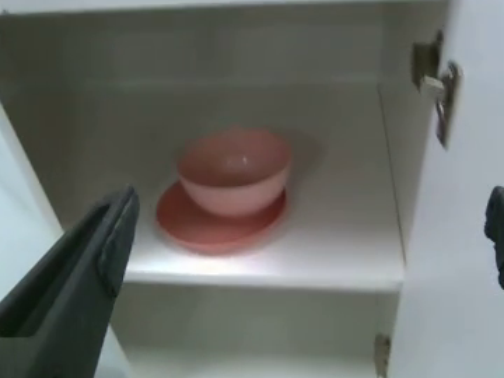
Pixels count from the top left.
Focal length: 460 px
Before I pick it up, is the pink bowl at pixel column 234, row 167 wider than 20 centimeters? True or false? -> false
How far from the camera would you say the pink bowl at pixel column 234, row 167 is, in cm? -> I'd estimate 59.5 centimeters.
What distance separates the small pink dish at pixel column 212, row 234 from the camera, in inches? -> Its depth is about 20.5 inches.
